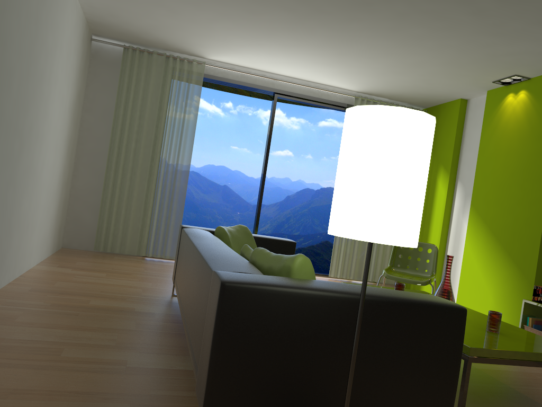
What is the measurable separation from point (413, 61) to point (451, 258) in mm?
2600

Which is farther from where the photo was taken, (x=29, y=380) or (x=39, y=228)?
(x=39, y=228)

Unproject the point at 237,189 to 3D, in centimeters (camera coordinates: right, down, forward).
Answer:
(-90, -36, 1261)

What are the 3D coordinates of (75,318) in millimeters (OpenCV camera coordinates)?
(-1259, 741, 3022)

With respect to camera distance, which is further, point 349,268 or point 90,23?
point 349,268

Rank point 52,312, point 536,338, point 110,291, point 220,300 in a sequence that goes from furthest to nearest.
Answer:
point 110,291 > point 52,312 > point 536,338 > point 220,300

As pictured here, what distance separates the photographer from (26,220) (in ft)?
12.9

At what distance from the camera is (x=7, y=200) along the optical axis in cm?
332

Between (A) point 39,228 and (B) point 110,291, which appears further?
(A) point 39,228

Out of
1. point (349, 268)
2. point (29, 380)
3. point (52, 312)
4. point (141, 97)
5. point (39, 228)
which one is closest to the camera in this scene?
point (29, 380)

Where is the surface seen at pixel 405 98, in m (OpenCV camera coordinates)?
(1.87, -1.46, 6.50)

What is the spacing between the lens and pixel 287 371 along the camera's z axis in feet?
5.53

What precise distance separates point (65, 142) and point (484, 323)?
440 centimetres

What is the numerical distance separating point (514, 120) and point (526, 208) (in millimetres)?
1020

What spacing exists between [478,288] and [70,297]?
4232 millimetres

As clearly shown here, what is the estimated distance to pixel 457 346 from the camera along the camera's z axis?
1.86 meters

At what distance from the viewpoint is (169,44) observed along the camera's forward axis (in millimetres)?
5665

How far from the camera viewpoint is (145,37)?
18.1 feet

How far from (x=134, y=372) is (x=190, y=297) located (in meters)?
0.46

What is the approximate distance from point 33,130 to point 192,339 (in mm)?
2476

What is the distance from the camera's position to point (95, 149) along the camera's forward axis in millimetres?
5879

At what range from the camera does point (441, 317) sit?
1.84 meters

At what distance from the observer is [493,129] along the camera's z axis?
17.8 ft
